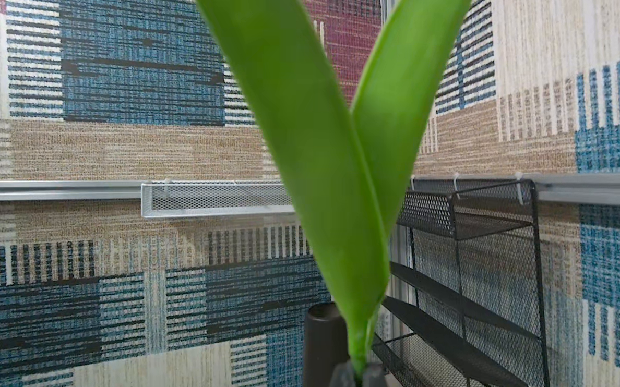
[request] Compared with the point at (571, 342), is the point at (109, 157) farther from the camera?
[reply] yes
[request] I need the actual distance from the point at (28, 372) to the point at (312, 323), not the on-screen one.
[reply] Best guess: 507 mm.
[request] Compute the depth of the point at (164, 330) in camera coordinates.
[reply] 706 mm.
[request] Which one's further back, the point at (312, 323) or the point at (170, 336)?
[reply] That's the point at (170, 336).
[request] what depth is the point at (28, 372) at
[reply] I'd estimate 661 mm.
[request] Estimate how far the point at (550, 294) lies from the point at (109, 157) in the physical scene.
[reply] My estimate is 733 mm.
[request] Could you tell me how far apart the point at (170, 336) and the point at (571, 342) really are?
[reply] Roughly 661 mm.
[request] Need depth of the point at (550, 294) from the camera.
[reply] Its depth is about 430 mm.
